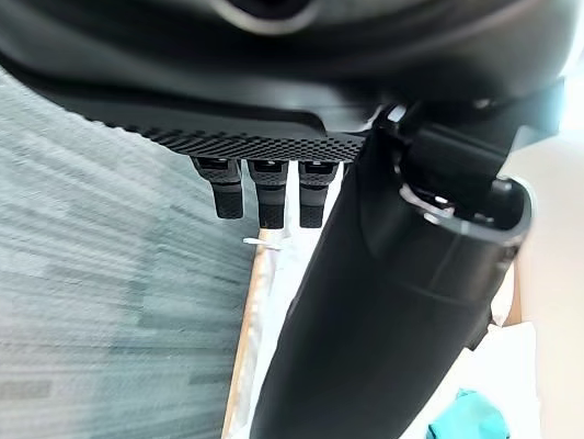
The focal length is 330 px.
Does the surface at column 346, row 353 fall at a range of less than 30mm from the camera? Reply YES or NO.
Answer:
NO
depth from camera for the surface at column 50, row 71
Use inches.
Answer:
2.1in
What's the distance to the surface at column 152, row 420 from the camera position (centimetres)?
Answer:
80.7cm
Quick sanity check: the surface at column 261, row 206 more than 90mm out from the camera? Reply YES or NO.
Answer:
YES
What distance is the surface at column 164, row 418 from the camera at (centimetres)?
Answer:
83.9cm
